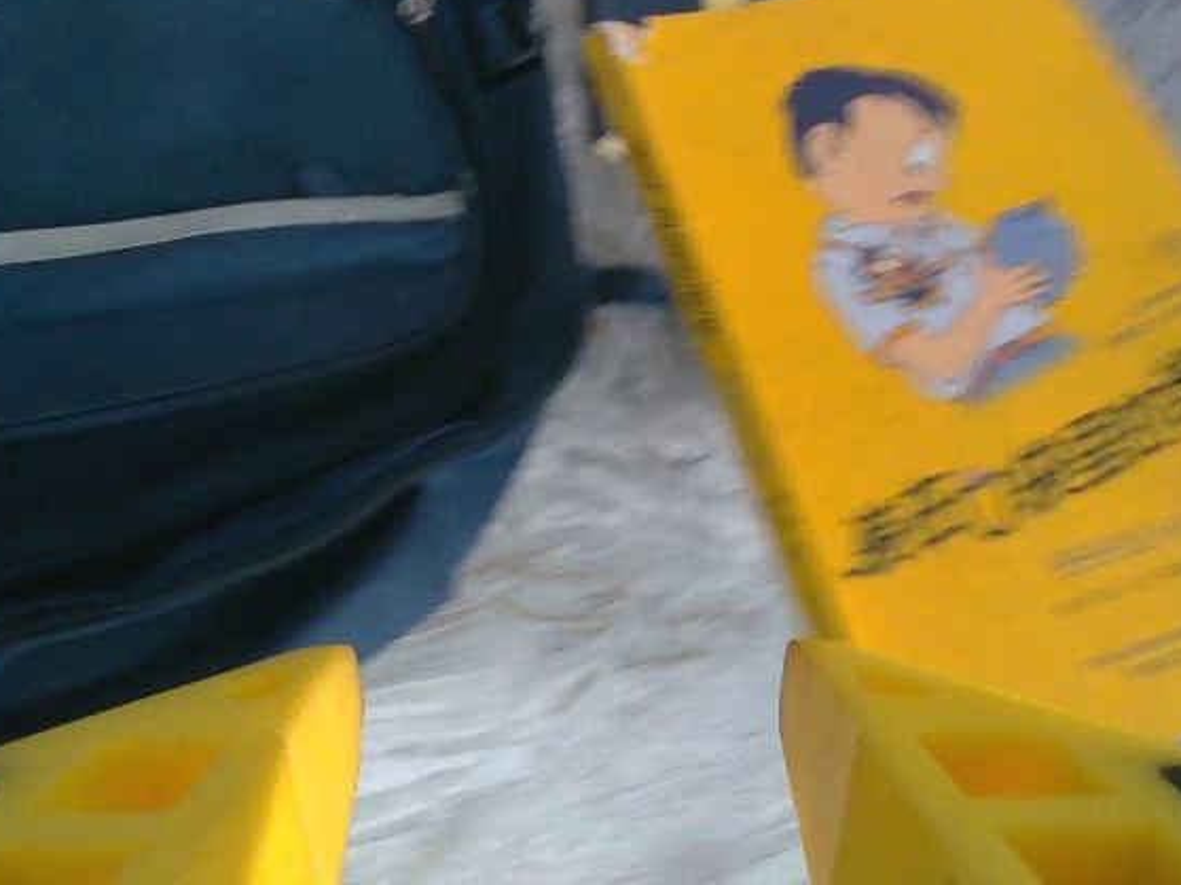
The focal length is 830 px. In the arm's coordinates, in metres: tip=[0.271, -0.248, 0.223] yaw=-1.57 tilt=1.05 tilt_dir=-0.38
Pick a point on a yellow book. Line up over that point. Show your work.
Yellow book: pixel (928, 293)
Going straight down, the gripper lands at: (247, 756)
Offset right in the picture ≈ 0.119 m
Offset up in the picture ≈ 0.105 m
Picture right, in the arm's axes = (cos(yaw), sin(yaw)) = (cos(-1.57), sin(-1.57)) = (0.001, -1.000)
Picture up, in the arm's axes = (-sin(yaw), cos(yaw)) = (1.000, 0.001)
Move = offset right × picture right + offset up × picture up = 0.119 × (0.001, -1.000) + 0.105 × (1.000, 0.001) = (0.105, -0.119) m
New position = tip + move = (0.271, -0.248) + (0.105, -0.119) = (0.376, -0.367) m
Length of the move = √(0.105² + (-0.119)²) = 0.159 m
Lined up before moving (within 0.02 m)? 0.159 ≥ 0.02, so no
